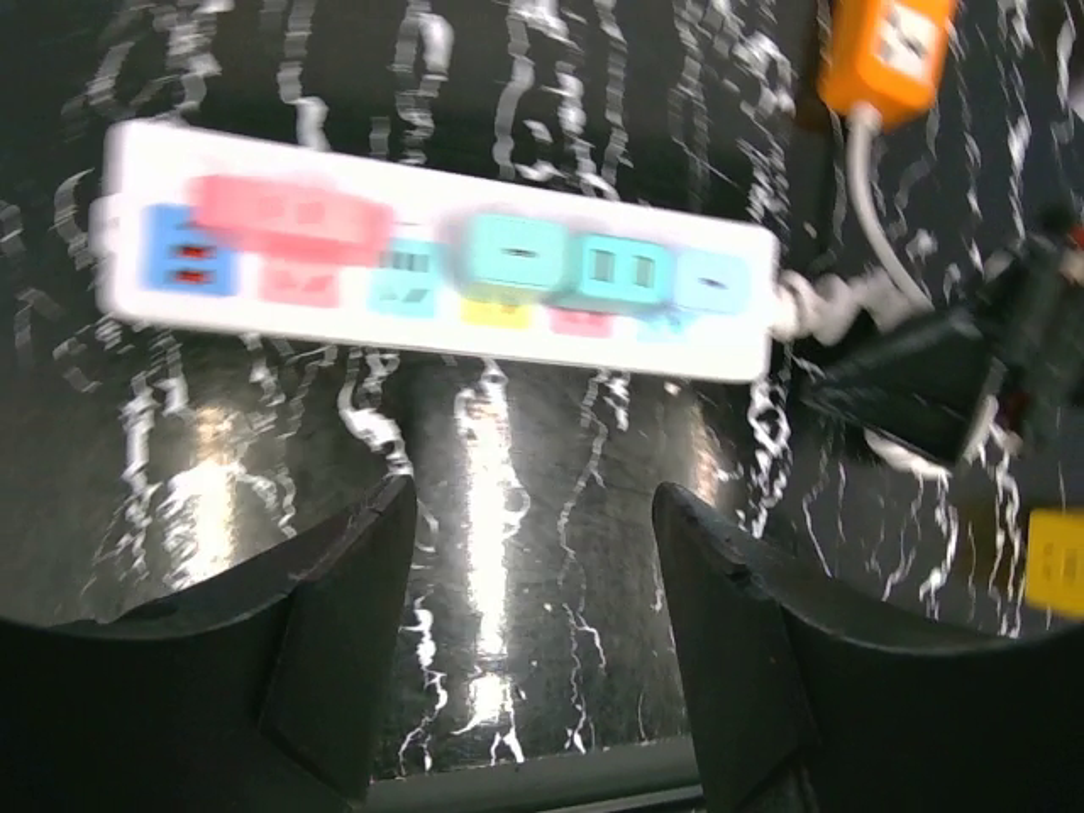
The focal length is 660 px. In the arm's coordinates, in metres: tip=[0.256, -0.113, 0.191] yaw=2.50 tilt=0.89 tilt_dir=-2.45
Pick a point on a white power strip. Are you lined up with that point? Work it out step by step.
White power strip: pixel (224, 232)
Where the gripper would land if lowered straight down: (434, 447)
Gap right in the picture ≈ -0.083 m
Gap up in the picture ≈ 0.081 m
Picture right, in the arm's axes = (cos(yaw), sin(yaw)) = (cos(2.50), sin(2.50)) = (-0.801, 0.598)
Picture up, in the arm's axes = (-sin(yaw), cos(yaw)) = (-0.598, -0.801)
Move = gap right × picture right + gap up × picture up = -0.083 × (-0.801, 0.598) + 0.081 × (-0.598, -0.801) = (0.018, -0.115) m
New position = tip + move = (0.256, -0.113) + (0.018, -0.115) = (0.274, -0.228) m
Distance to move = √(0.018² + (-0.115)²) = 0.116 m
Lined up (within 0.02 m)? 0.116 ≥ 0.02, so no
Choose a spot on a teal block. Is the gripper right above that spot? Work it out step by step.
Teal block: pixel (622, 275)
Where the gripper would land if lowered straight down: (434, 447)
Gap right in the picture ≈ 0.065 m
Gap up in the picture ≈ 0.075 m
Picture right, in the arm's axes = (cos(yaw), sin(yaw)) = (cos(2.50), sin(2.50)) = (-0.801, 0.598)
Picture up, in the arm's axes = (-sin(yaw), cos(yaw)) = (-0.598, -0.801)
Move = gap right × picture right + gap up × picture up = 0.065 × (-0.801, 0.598) + 0.075 × (-0.598, -0.801) = (-0.097, -0.021) m
New position = tip + move = (0.256, -0.113) + (-0.097, -0.021) = (0.159, -0.134) m
Distance to move = √((-0.097)² + (-0.021)²) = 0.099 m
Lined up (within 0.02 m)? 0.099 ≥ 0.02, so no
